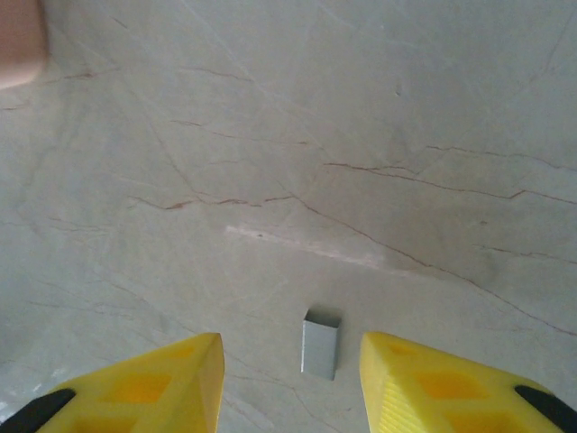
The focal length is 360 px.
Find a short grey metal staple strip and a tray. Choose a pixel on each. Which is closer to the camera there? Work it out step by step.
Short grey metal staple strip: pixel (320, 345), depth ≈ 13.2 cm
Tray: pixel (18, 41), depth ≈ 11.1 cm
Comparison: 11.1 < 13.2
Closer: tray
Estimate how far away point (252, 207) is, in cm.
11.9
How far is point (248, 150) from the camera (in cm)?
11.1
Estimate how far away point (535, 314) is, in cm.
9.9
